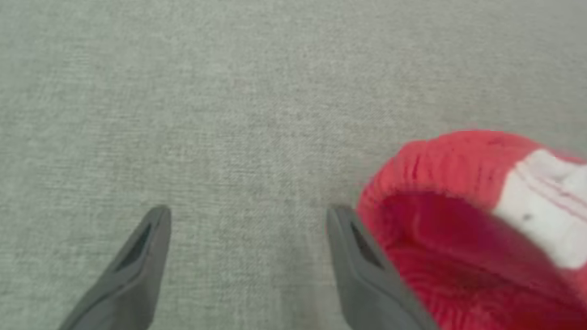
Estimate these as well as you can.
<question>Check whether the spot at pixel 351,142 lies at a greater depth than the spot at pixel 72,120. True or false?</question>
<answer>True</answer>
<question>From the camera's point of view, is the spot at pixel 138,106 more than 8 cm away? True or false?</question>
<answer>True</answer>
<question>If I'm looking through this camera, how far away is the spot at pixel 208,273? Round it.</question>
<answer>12 cm</answer>
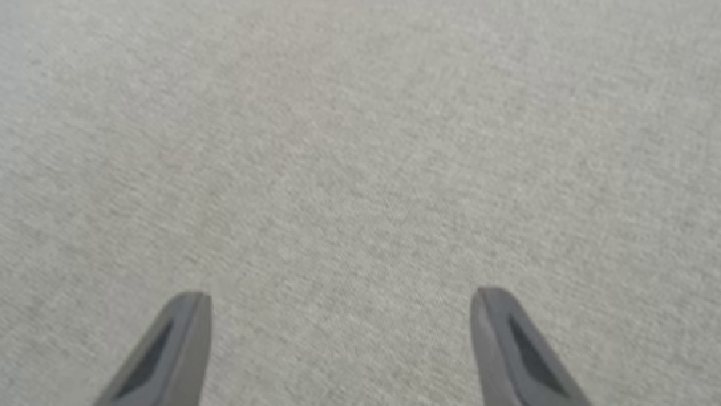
<question>Check whether the spot at pixel 558,101 lies at a greater depth than the spot at pixel 527,390. True or false?</question>
<answer>True</answer>
<question>From the camera's point of view, is the spot at pixel 88,101 more than 37 cm away? True or false?</question>
<answer>False</answer>
<question>If I'm looking through this camera, how far away is the spot at pixel 588,7? Round it.</question>
<answer>28 cm</answer>
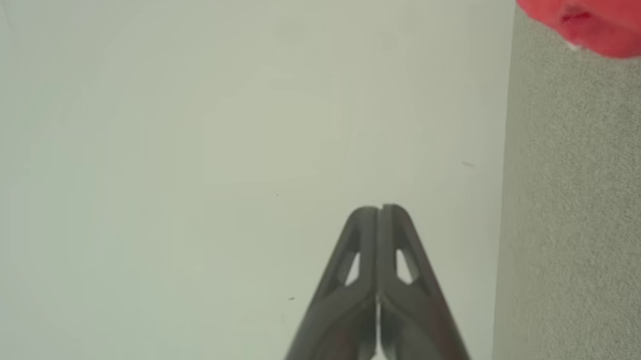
<question>Check whether the spot at pixel 10,324 lies at a greater depth than the spot at pixel 178,0. True or false?</question>
<answer>True</answer>
<question>From the camera's point of view, is the spot at pixel 172,250 more than 30 cm away? True or false?</question>
<answer>True</answer>
<question>If I'm looking through this camera, how far away is the spot at pixel 381,81? Round it.</question>
<answer>57 cm</answer>
